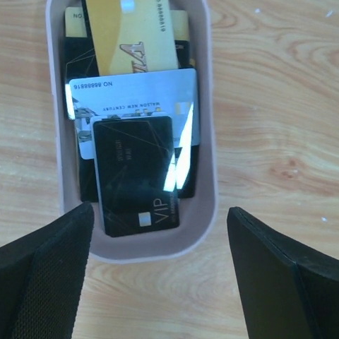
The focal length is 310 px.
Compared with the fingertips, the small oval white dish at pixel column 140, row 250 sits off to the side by 1.6 centimeters to the left.
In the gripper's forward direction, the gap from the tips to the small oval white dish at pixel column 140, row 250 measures 1.7 centimeters.
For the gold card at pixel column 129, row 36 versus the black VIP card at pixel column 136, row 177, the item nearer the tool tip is the black VIP card.
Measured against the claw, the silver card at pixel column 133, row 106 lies left.
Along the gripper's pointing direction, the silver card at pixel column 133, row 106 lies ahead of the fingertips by 8.6 centimeters.
